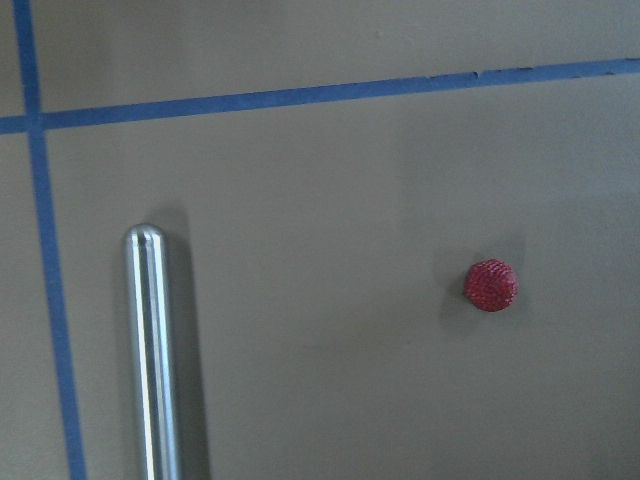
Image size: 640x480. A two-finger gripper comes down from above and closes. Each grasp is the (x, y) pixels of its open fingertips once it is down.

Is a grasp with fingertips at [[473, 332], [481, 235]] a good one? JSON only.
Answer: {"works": true}

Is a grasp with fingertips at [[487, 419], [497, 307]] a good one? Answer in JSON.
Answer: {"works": false, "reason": "finger_hits_object"}

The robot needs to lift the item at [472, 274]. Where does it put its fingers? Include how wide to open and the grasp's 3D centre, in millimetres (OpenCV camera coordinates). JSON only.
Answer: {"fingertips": [[471, 325], [495, 243]], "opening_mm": 53, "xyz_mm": [101, 26, 287]}

